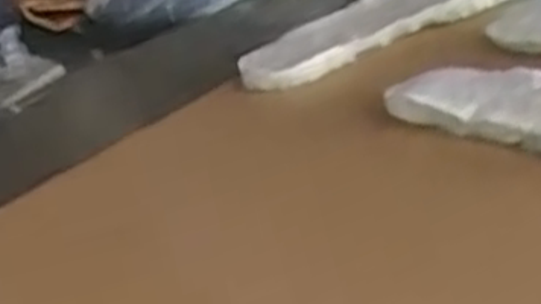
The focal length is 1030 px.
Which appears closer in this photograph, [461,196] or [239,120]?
[461,196]

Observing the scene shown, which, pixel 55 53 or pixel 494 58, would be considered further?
pixel 55 53

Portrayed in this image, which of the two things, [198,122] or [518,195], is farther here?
[198,122]

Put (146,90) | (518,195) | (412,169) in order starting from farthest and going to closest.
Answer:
(146,90)
(412,169)
(518,195)

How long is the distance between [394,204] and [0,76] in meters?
0.443

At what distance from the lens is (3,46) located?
0.952 m

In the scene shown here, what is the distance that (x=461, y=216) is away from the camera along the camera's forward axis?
64.1 centimetres

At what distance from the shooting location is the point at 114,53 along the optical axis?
969 millimetres

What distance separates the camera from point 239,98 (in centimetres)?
82.3

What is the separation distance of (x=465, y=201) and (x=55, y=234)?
0.284m

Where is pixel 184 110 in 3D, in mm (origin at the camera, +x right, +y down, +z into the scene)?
(-68, -33, 831)

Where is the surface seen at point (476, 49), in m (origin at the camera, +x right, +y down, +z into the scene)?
(0.157, -0.078, 0.779)

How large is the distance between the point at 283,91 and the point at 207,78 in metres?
0.104

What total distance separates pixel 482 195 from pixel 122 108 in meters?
0.361

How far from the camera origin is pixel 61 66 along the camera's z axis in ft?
3.150

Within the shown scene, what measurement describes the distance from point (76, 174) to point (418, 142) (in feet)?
0.854

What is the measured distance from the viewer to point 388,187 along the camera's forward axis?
689 mm

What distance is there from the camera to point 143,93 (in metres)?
0.902

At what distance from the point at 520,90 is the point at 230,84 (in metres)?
0.268

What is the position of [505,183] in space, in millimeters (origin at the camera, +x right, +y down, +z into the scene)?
(146, 19, 635)

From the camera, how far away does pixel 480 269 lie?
2.028ft

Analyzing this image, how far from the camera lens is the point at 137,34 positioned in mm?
973

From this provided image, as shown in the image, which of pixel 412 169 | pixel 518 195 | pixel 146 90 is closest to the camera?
pixel 518 195
